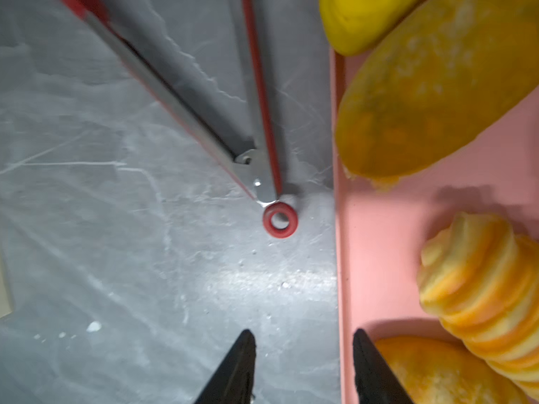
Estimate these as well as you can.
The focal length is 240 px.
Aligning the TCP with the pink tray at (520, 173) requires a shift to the right.
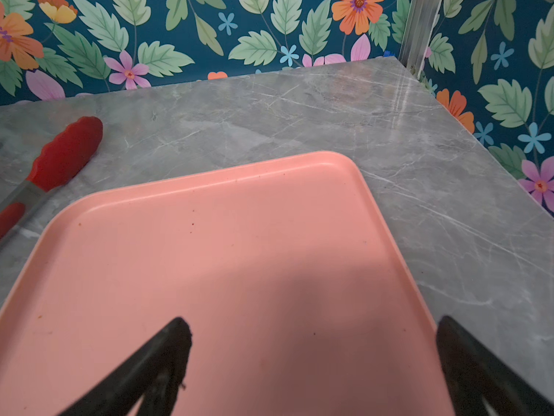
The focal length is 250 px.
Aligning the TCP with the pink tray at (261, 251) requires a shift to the left.
